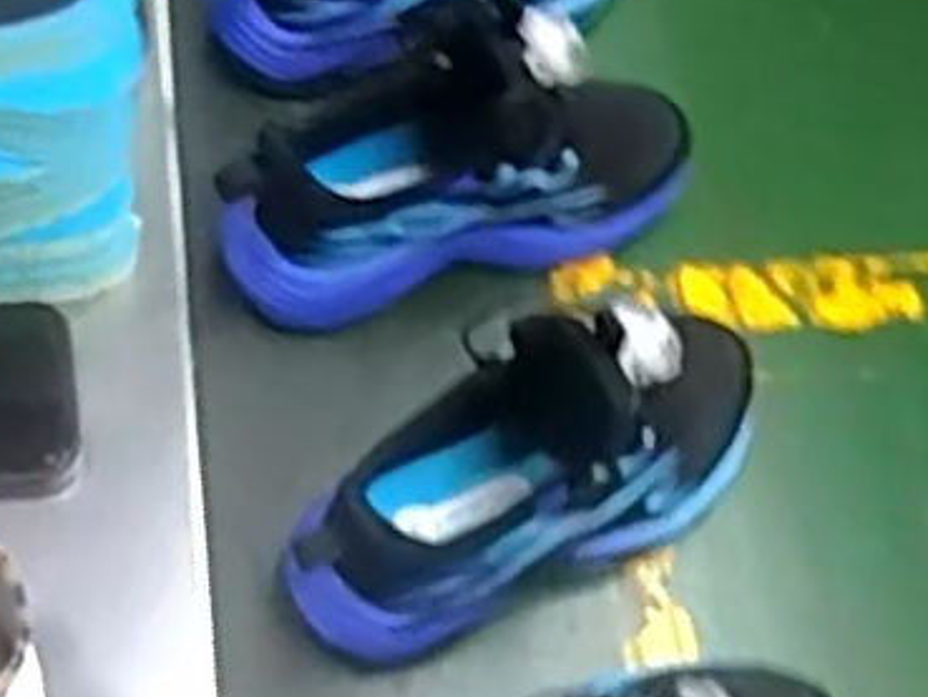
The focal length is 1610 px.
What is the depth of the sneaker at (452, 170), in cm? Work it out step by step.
Opposite edges: (216, 254), (688, 121)
Physical span across the view ≈ 20.0 cm
Span in the image = √((688 − 216)² + (254 − 121)²) = 490 px
Depth = focal length × physical span / span in the image = 1610 × 20.0 / 490 = 65.7 cm
